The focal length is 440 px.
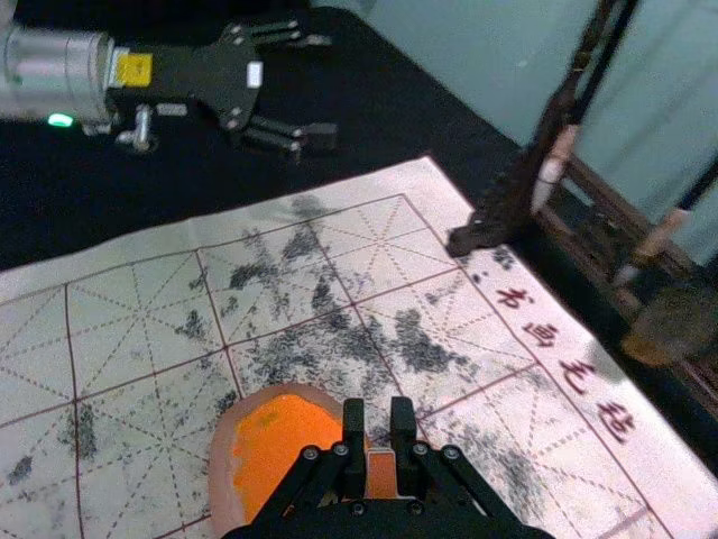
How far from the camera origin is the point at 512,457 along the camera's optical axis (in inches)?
10.54

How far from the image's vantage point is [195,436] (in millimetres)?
271

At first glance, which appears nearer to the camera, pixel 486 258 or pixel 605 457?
pixel 605 457

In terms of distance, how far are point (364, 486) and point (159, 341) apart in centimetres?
22.2

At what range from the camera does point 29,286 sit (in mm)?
335

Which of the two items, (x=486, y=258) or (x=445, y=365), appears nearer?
(x=445, y=365)

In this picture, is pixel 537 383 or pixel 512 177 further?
pixel 512 177

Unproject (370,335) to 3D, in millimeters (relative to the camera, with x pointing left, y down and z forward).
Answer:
(-11, 48, 322)

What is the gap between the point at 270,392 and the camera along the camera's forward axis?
27.6 centimetres

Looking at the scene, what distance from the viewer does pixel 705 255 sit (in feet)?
1.112

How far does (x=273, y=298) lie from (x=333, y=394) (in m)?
0.092

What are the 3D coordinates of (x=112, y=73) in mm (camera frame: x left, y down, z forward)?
(155, -125, 279)

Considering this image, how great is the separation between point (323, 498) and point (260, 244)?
0.274m

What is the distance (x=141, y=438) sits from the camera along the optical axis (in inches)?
10.53

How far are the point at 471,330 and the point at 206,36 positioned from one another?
62.6 centimetres

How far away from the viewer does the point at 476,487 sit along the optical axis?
0.128 m

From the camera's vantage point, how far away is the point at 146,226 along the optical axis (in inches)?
14.94

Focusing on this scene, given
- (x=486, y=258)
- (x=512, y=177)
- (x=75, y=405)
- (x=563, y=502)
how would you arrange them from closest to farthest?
1. (x=563, y=502)
2. (x=75, y=405)
3. (x=512, y=177)
4. (x=486, y=258)

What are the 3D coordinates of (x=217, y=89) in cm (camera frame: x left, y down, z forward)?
(9.0, -11.7, 28.6)

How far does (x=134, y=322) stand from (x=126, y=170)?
18.4cm

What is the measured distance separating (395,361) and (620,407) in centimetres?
15.1

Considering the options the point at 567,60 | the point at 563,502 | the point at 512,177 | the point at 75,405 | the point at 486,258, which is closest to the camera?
the point at 563,502

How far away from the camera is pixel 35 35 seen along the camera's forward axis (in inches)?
10.50
